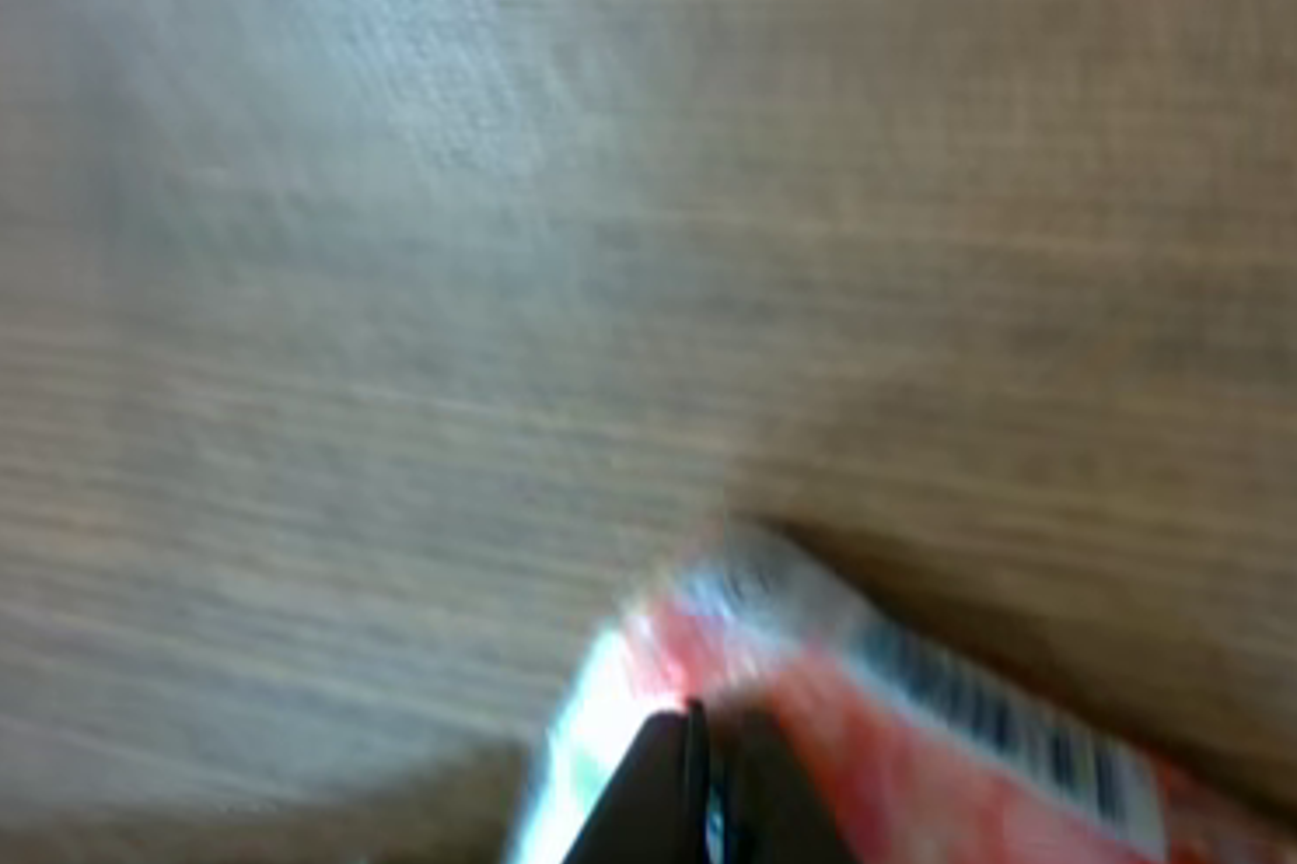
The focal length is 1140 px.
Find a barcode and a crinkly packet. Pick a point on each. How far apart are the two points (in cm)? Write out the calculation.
Barcode: at (1029, 736), depth ≈ 10.6 cm
Crinkly packet: at (1061, 862), depth ≈ 9.9 cm
Difference in the image plane ≈ 0.9 cm
Depth difference = 10.6 - 9.9 = 0.7 cm
Distance = √(difference in the image plane² + depth difference²) = √(0.9² + 0.7²) = 1.1 cm
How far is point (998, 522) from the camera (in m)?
0.11
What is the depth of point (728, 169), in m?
0.11
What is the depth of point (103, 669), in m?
0.15
